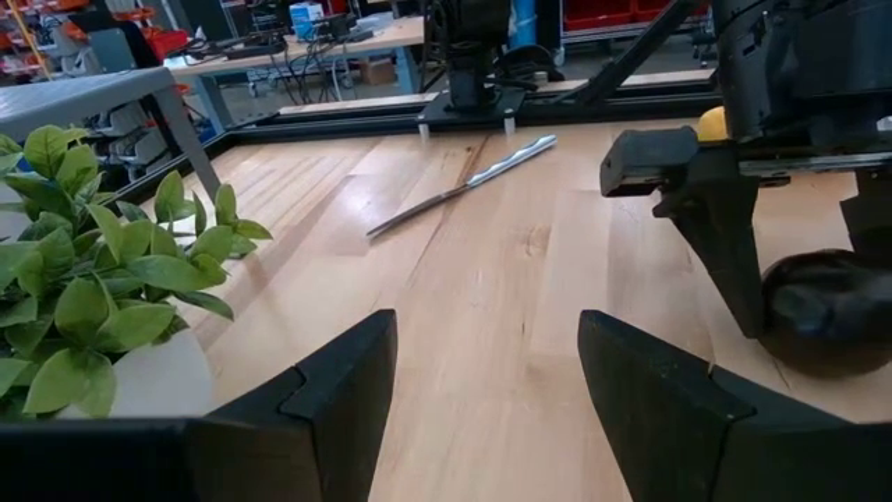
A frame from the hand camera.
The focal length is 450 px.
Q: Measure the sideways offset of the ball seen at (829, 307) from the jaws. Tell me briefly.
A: It comes to 15.1 centimeters to the right.
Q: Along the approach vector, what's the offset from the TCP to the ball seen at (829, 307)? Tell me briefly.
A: It's 7.5 centimeters.
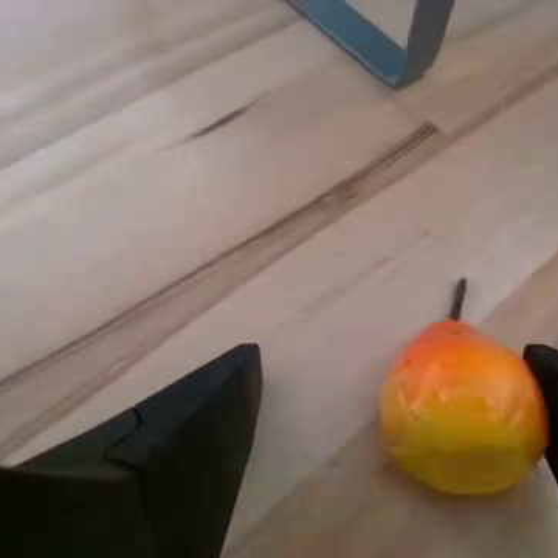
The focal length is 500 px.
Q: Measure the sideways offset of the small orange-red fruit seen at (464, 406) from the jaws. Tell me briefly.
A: It comes to 1.0 centimeters to the right.
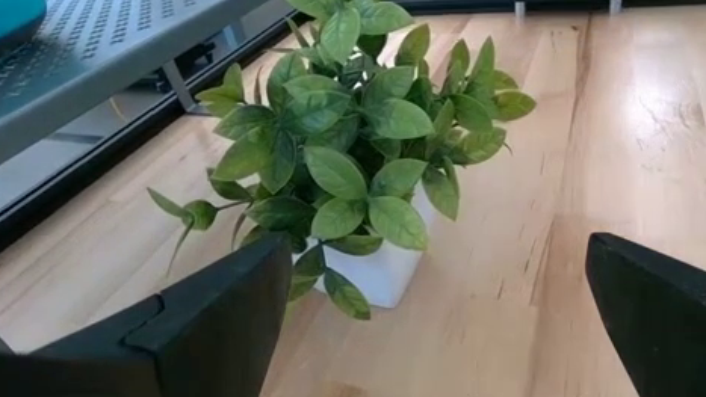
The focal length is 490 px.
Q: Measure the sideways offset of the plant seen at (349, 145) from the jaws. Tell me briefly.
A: It comes to 2.9 centimeters to the left.
